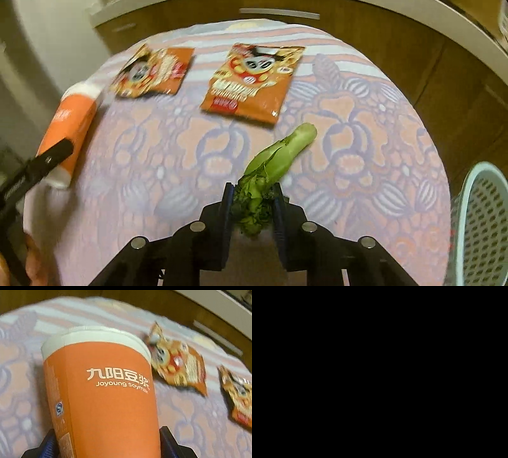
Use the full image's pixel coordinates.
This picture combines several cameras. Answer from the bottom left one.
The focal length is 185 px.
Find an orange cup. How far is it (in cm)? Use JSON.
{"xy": [106, 414], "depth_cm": 9.3}
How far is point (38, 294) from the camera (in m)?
0.478
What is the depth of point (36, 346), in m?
0.181
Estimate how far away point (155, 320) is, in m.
0.307
